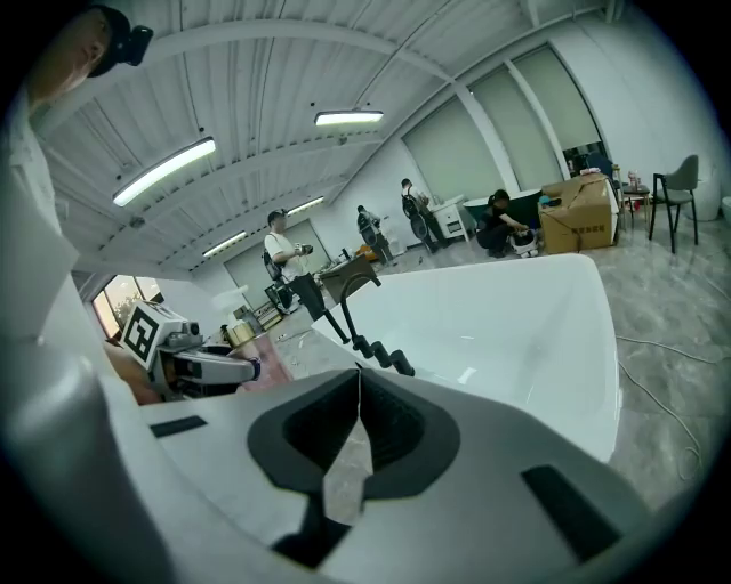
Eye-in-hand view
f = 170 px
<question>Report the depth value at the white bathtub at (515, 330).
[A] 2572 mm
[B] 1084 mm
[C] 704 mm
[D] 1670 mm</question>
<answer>[C]</answer>
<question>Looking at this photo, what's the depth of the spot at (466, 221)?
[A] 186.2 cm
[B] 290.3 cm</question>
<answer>[B]</answer>
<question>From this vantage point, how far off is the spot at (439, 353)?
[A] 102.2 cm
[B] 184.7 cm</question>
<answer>[A]</answer>
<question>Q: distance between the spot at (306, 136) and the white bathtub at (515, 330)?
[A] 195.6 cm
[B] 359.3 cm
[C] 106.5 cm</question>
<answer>[B]</answer>
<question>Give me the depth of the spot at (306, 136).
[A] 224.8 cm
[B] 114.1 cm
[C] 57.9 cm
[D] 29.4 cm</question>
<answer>[A]</answer>
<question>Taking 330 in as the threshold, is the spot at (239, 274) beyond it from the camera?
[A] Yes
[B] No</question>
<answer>[B]</answer>
